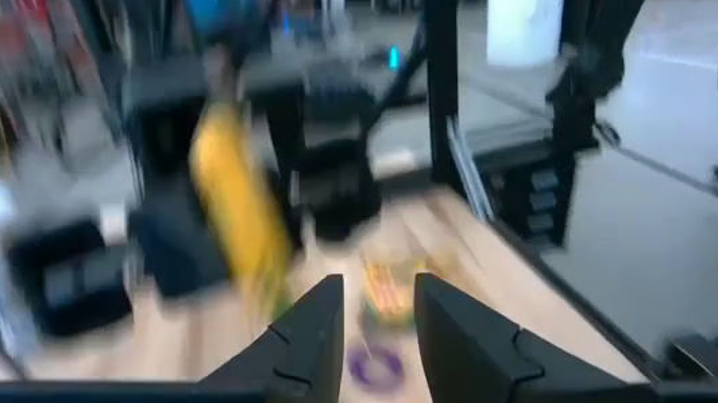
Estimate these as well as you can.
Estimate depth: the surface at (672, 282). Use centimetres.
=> It's roughly 157.1 centimetres from the lens.
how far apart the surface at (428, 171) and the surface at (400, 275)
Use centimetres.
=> Around 26.5 centimetres.
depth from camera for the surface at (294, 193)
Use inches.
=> The camera is 9.6 inches from the surface at (294, 193).
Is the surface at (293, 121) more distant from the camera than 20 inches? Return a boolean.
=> true
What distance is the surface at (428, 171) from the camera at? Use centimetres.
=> It's roughly 74.0 centimetres from the lens.
